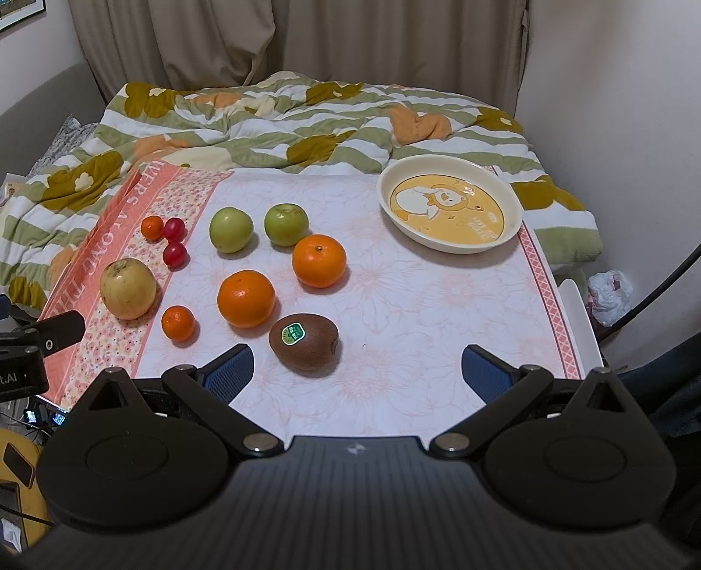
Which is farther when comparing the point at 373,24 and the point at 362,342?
the point at 373,24

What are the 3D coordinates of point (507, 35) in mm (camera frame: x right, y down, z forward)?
(669, -1020, 1037)

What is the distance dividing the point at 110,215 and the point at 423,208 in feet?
1.584

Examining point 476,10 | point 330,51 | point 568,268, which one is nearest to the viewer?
point 568,268

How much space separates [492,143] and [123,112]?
4.306 feet

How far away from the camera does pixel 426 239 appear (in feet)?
1.157

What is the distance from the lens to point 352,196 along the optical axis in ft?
1.481

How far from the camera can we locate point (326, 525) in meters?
0.037

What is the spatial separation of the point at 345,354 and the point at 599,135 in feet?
3.174

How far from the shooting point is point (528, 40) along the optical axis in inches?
38.37

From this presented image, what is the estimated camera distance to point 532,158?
33.60 inches

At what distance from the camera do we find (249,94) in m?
1.103

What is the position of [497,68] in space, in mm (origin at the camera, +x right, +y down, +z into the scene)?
(665, -930, 1199)

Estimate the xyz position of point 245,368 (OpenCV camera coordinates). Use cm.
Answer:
(-4.3, 3.9, 12.1)

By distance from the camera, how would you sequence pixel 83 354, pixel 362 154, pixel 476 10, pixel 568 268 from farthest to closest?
pixel 476 10 > pixel 362 154 > pixel 568 268 > pixel 83 354

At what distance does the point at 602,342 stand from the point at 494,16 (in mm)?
1344

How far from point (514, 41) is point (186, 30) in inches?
55.48

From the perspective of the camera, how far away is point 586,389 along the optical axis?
66mm

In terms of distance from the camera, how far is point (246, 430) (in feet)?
0.201

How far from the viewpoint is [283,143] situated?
87.6 cm

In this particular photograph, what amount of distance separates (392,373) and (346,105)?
1.033 m

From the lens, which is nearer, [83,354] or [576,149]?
[83,354]

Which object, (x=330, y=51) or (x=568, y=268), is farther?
(x=330, y=51)
